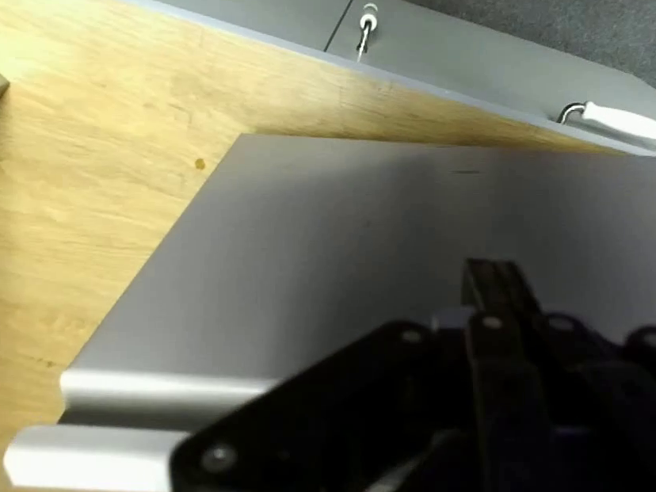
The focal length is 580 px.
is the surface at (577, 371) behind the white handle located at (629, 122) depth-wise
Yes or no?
no
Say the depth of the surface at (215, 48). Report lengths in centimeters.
47
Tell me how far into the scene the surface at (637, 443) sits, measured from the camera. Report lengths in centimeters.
8
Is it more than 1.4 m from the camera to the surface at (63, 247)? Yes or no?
no
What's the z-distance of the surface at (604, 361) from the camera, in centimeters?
10
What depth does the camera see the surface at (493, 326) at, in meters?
0.12
